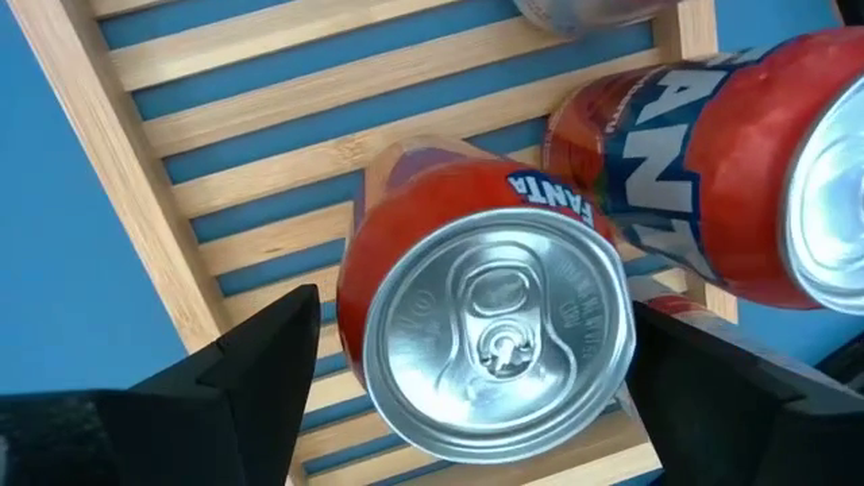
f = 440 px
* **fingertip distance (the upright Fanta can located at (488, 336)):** 2.6 centimetres
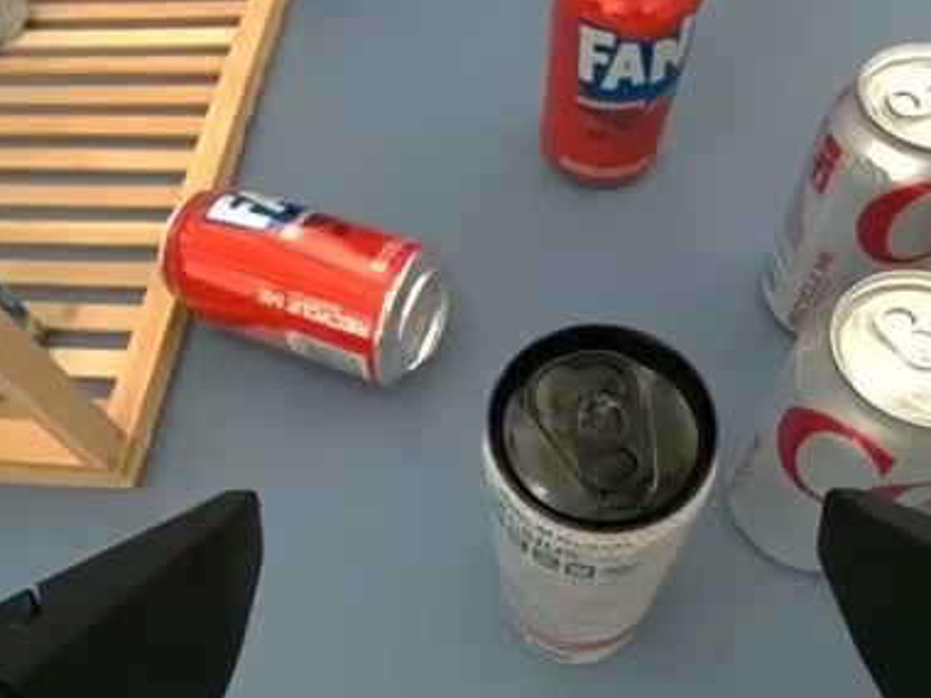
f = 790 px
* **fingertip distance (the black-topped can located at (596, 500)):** 8.0 centimetres
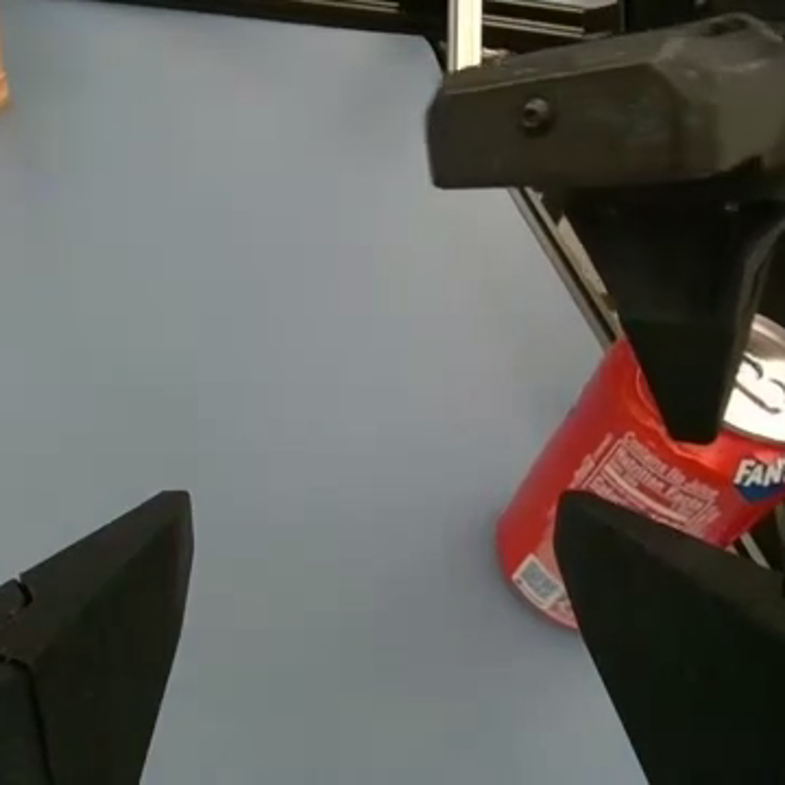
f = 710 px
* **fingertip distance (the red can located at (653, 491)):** 13.4 centimetres
